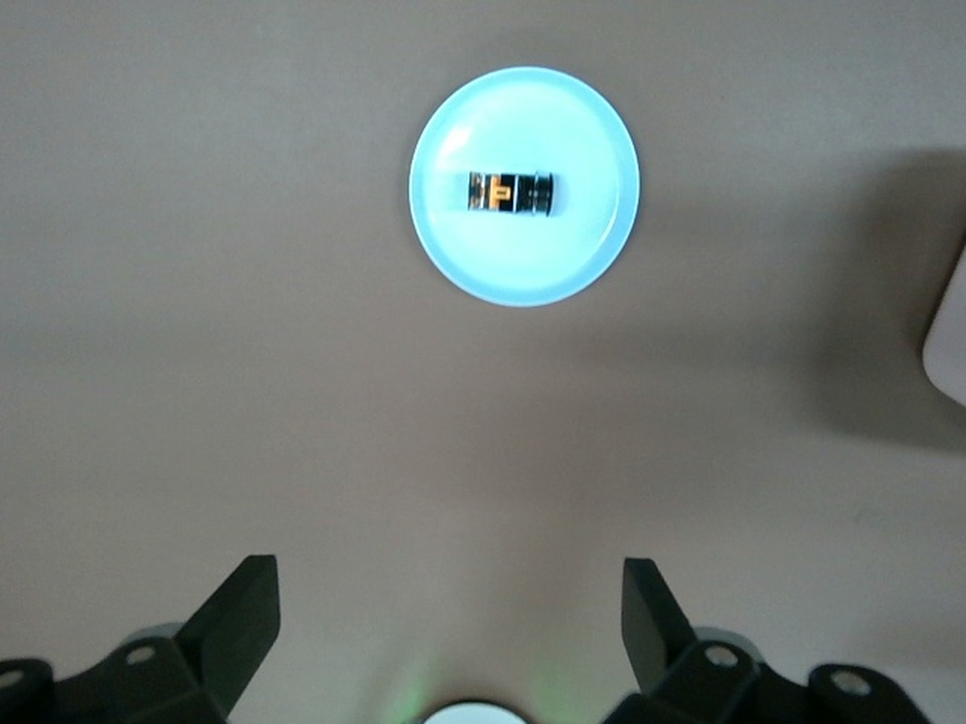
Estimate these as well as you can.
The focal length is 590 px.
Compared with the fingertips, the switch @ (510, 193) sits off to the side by 3 centimetres right.
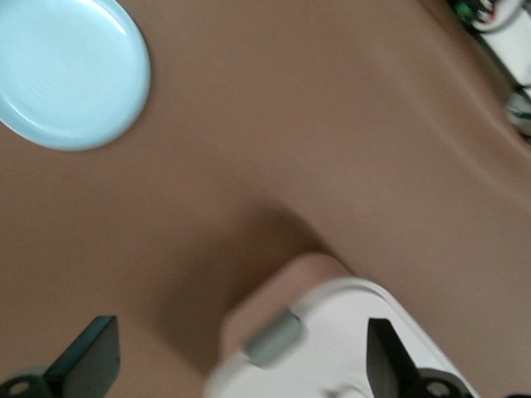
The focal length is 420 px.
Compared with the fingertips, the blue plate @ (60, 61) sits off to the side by 23 centimetres left.
